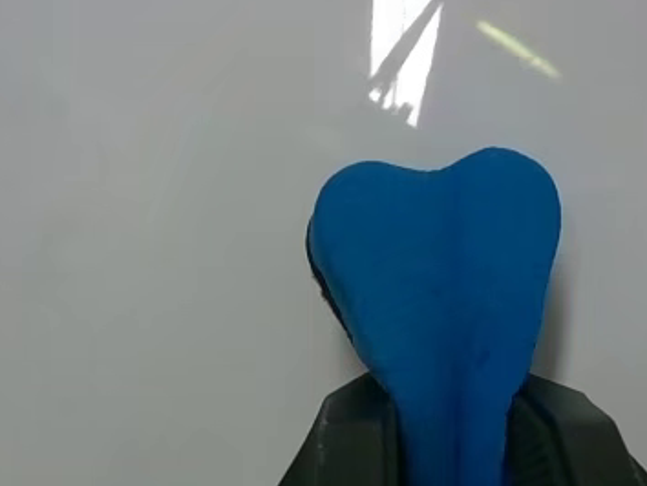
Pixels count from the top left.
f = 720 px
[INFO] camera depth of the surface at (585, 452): 0.071 m
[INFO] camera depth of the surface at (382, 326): 0.089 m
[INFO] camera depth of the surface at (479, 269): 0.094 m
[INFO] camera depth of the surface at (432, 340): 0.089 m
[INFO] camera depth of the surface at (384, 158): 0.129 m
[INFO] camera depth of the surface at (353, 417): 0.078 m
